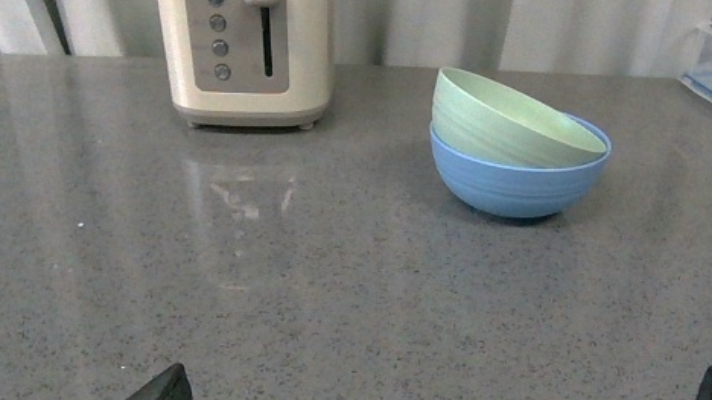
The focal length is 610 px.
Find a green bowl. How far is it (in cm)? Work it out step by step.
Location: (484, 117)
Edges: (434, 100), (592, 159)
Apparent size = sqrt((592 - 434)**2 + (159 - 100)**2) = 169 px
Actual size ~ 11.7 cm
Distance from the camera = focal length * actual size / apparent size = 610 * 11.7 / 169 = 42.2 cm
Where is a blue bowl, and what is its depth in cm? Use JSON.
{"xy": [505, 190], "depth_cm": 41.4}
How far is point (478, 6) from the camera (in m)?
0.778
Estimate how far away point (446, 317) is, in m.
0.353
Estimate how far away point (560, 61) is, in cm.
81.0
